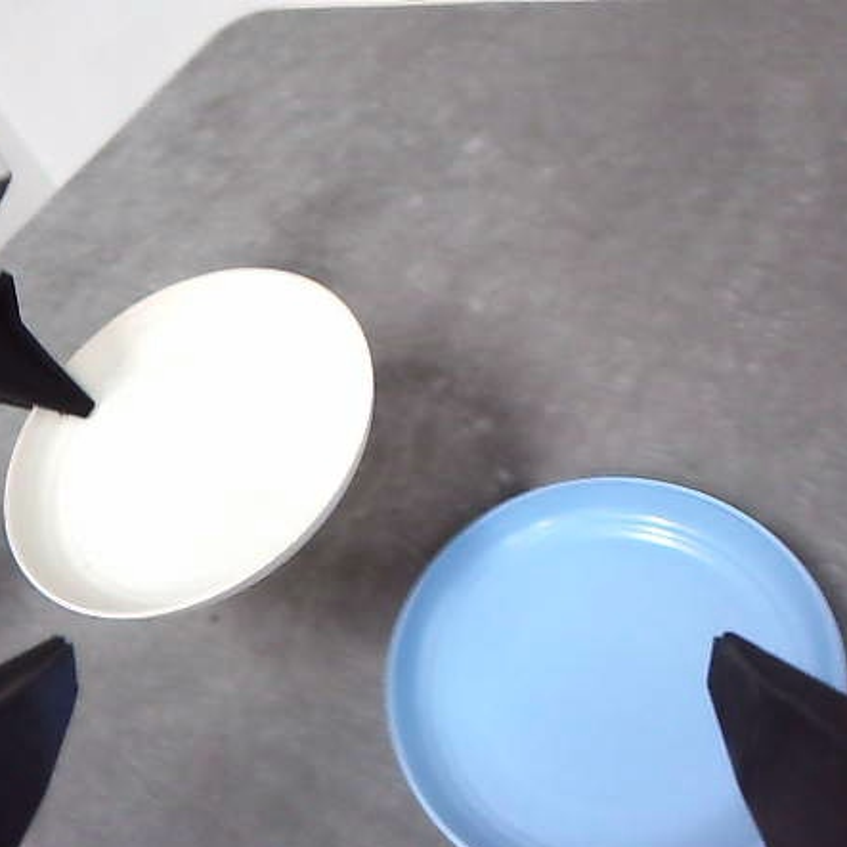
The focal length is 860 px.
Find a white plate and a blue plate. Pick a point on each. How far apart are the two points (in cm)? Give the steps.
White plate: pixel (217, 450), depth ~ 43.8 cm
Blue plate: pixel (553, 721), depth ~ 39.8 cm
Difference across the image ~ 20.6 cm
Depth difference = 43.8 - 39.8 = 4.0 cm
Distance = sqrt(difference across the image**2 + depth difference**2) = sqrt(20.6**2 + 4.0**2) = 21.0 cm
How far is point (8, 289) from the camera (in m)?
0.426
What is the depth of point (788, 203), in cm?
53.6
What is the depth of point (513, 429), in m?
0.507
